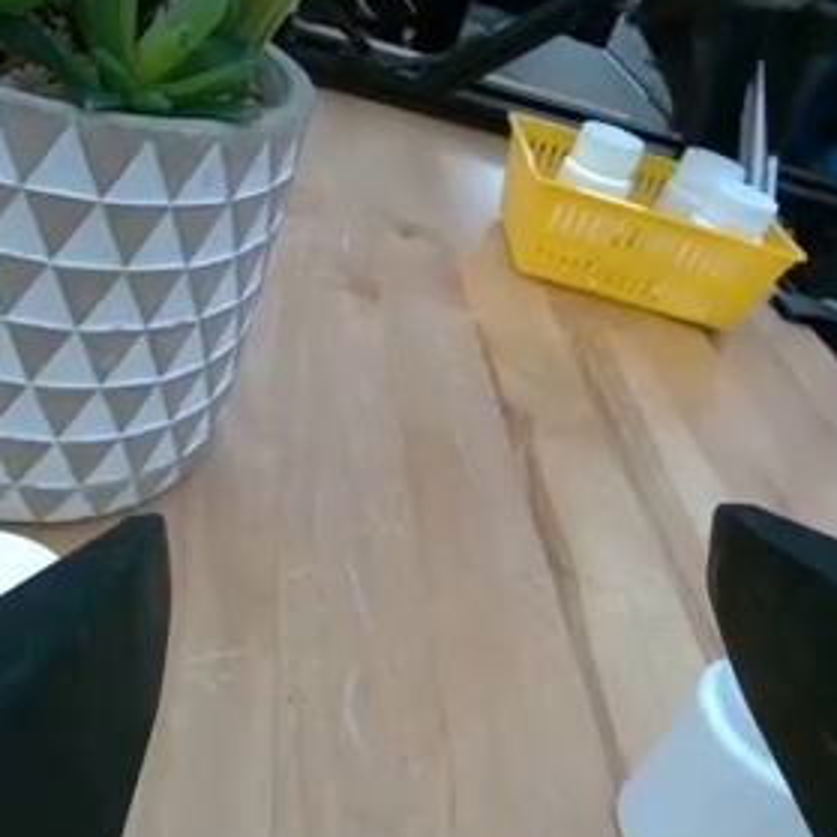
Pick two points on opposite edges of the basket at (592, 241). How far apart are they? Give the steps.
Real span ≈ 15.0 cm
Edges: (504, 187), (778, 276)
Apparent span = √((778 - 504)² + (276 - 187)²) = 288 px
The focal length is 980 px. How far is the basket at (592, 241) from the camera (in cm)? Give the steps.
Depth = focal length × real span / apparent span = 980 × 15.0 / 288 = 51.0 cm
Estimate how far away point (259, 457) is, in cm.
32.7
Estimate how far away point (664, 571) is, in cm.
33.7
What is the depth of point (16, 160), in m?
0.212
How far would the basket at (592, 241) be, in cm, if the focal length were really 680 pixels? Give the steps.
Depth = focal length × real span / apparent span = 680 × 15.0 / 288 = 35.4 cm
